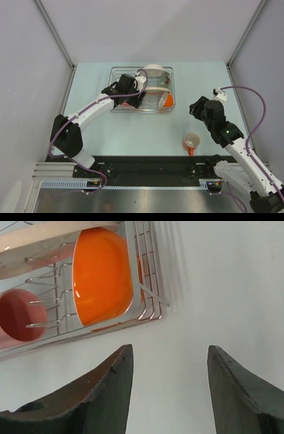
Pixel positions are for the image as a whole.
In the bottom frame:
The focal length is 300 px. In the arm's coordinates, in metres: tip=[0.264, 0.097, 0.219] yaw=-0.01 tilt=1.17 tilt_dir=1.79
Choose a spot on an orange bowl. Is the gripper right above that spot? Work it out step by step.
Orange bowl: at (101, 273)
Spot straight below the gripper: (259, 369)
Error right in the picture ≈ -0.111 m
Error up in the picture ≈ 0.086 m
Picture right, in the arm's axes = (cos(yaw), sin(yaw)) = (cos(-0.01), sin(-0.01)) = (1.000, -0.010)
Picture up, in the arm's axes = (-sin(yaw), cos(yaw)) = (0.010, 1.000)
Move = error right × picture right + error up × picture up = -0.111 × (1.000, -0.010) + 0.086 × (0.010, 1.000) = (-0.110, 0.087) m
Goal = tip + move = (0.264, 0.097) + (-0.110, 0.087) = (0.154, 0.184) m
Distance to move = √((-0.110)² + 0.087²) = 0.140 m
Lined up (within 0.02 m)? 0.140 ≥ 0.02, so no
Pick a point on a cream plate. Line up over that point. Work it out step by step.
Cream plate: at (17, 248)
Spot straight below the gripper: (259, 369)
Error right in the picture ≈ -0.150 m
Error up in the picture ≈ 0.097 m
Picture right, in the arm's axes = (cos(yaw), sin(yaw)) = (cos(-0.01), sin(-0.01)) = (1.000, -0.010)
Picture up, in the arm's axes = (-sin(yaw), cos(yaw)) = (0.010, 1.000)
Move = error right × picture right + error up × picture up = -0.150 × (1.000, -0.010) + 0.097 × (0.010, 1.000) = (-0.149, 0.099) m
Goal = tip + move = (0.264, 0.097) + (-0.149, 0.099) = (0.115, 0.196) m
Distance to move = √((-0.149)² + 0.099²) = 0.179 m
Lined up already (within 0.02 m)? 0.179 ≥ 0.02, so no
